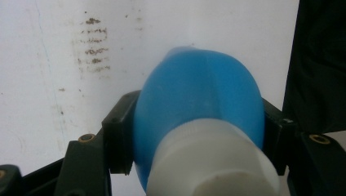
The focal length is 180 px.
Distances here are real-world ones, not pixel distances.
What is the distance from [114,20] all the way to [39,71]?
11.5 centimetres

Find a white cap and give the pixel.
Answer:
(212, 160)

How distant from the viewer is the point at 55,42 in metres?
0.211

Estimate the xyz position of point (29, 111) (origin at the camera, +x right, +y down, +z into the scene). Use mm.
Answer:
(-192, 18, 234)

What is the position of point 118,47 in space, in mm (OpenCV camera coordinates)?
(-65, -61, 212)

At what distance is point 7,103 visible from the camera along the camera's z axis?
231 millimetres

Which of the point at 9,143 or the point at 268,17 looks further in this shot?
the point at 9,143

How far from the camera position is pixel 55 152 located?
0.250 m

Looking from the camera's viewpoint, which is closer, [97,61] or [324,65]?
[97,61]

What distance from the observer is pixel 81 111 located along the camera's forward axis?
0.233 metres

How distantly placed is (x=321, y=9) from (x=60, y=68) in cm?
43.4

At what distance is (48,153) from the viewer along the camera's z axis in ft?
0.822

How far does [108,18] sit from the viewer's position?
0.204 metres

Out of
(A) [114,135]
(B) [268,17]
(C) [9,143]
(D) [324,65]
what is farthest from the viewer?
(D) [324,65]

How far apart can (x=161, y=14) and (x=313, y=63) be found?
0.984 feet

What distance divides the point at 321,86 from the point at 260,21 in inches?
8.39

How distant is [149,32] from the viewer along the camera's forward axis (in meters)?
0.208

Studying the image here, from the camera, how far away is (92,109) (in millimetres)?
232
